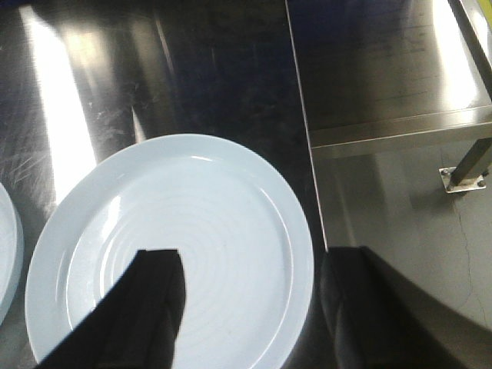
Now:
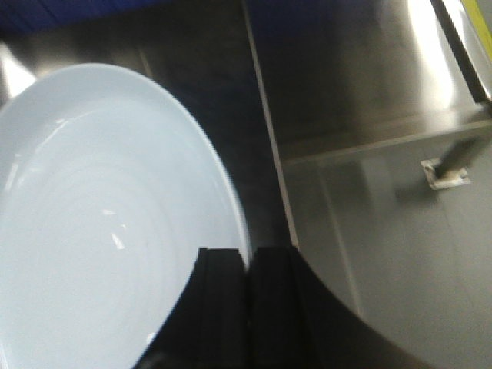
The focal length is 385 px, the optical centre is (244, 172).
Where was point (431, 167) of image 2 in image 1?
[448, 172]
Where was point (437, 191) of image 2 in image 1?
[453, 197]
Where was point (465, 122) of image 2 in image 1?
[481, 120]
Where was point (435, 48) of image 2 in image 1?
[455, 53]
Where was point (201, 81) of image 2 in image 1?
[239, 28]
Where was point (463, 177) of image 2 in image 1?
[479, 183]
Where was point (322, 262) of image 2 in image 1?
hidden
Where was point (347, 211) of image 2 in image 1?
[361, 213]
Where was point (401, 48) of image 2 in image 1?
[422, 52]
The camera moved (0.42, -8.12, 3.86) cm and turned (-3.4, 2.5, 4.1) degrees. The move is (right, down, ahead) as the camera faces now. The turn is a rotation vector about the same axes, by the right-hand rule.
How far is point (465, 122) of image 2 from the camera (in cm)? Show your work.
Same point in image 1: (481, 120)
Lens distortion: small
Corrected for the turn = (481, 120) rotated by (3.4, -2.5, -4.1) degrees = (456, 82)
Disparity in y = 82 - 122 = -40 px
Pixels from centre = 82 - 172 = -90 px
Depth = (focal length * move down - pixels from centre * move ahead) / disparity = (385 * (-8.12) - (-90) * 3.86) / (-40) = (-3126.2 - (-347.4)) / (-40) = -2778.8 / (-40) = 69.5 cm
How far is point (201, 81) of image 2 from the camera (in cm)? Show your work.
Same point in image 1: (239, 28)
Lens distortion: small
Corrected for the turn = (239, 28) rotated by (3.4, -2.5, -4.1) degrees = (210, 2)
Disparity in y = 2 - 81 = -79 px
Pixels from centre = 2 - 172 = -170 px
Depth = (focal length * move down - pixels from centre * move ahead) / disparity = (385 * (-8.12) - (-170) * 3.86) / (-79) = (-3126.2 - (-656.2)) / (-79) = -2470 / (-79) = 31.3 cm
